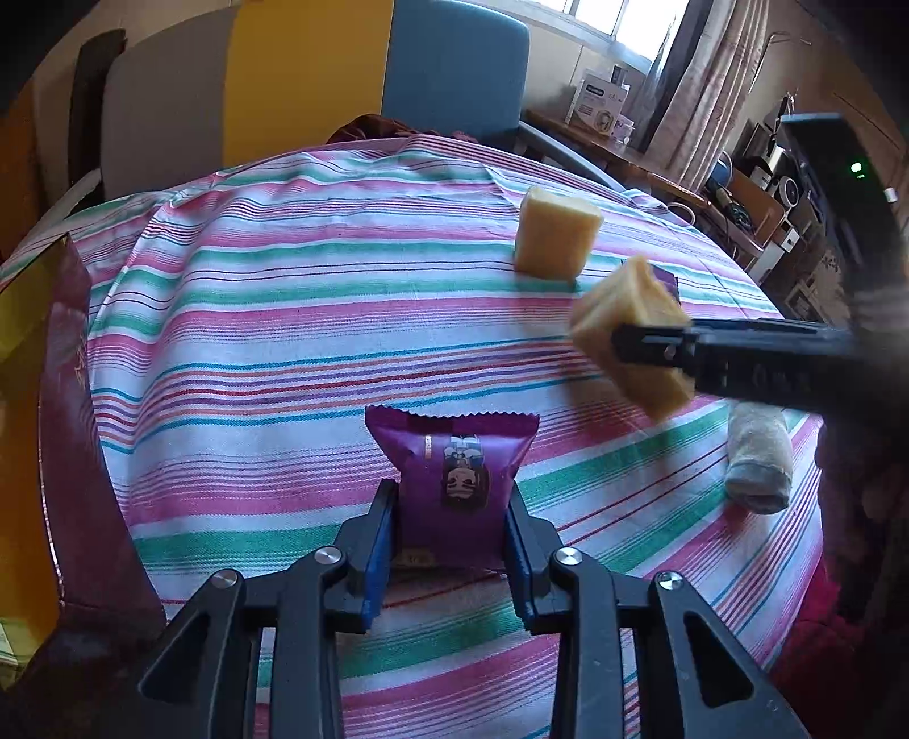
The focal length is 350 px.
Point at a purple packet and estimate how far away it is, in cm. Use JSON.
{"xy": [459, 465], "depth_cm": 9.7}
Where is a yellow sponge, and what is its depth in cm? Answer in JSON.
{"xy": [629, 296], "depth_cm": 15.9}
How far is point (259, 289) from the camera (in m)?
0.17
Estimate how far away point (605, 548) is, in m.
0.13
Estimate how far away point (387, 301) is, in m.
0.19
